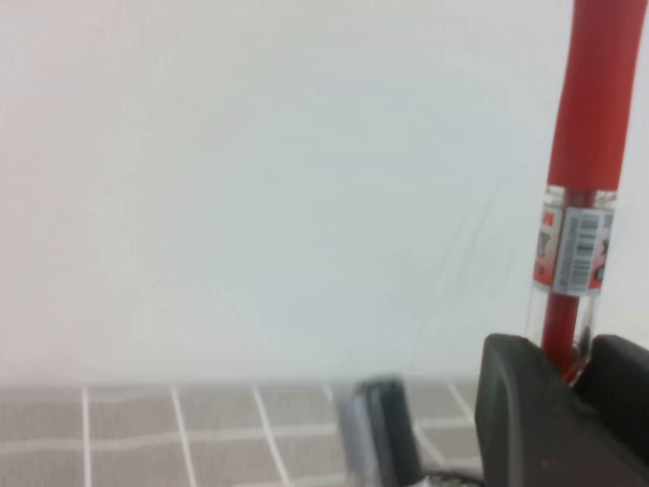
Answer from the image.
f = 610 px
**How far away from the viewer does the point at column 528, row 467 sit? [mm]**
62 millimetres

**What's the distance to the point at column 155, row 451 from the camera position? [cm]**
33.8 centimetres

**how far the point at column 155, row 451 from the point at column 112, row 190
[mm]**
144 millimetres

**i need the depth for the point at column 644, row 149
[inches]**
15.7 inches

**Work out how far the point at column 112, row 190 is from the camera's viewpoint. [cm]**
30.8 centimetres

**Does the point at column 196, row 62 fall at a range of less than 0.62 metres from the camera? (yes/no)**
yes

